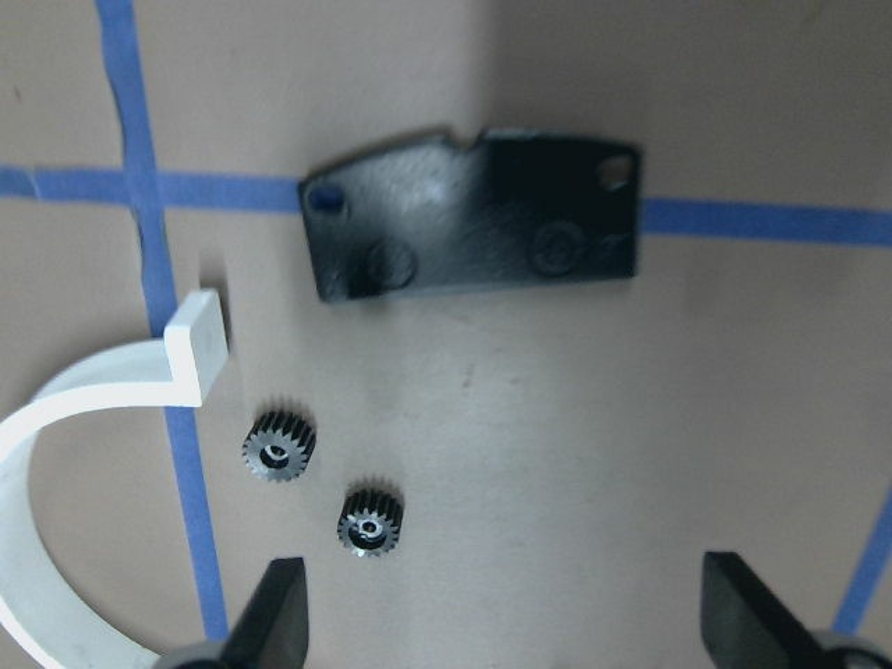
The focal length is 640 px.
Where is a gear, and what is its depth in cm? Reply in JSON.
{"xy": [280, 442], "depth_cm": 23.2}
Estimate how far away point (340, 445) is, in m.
0.243
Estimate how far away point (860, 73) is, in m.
0.177
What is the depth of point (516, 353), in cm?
22.1
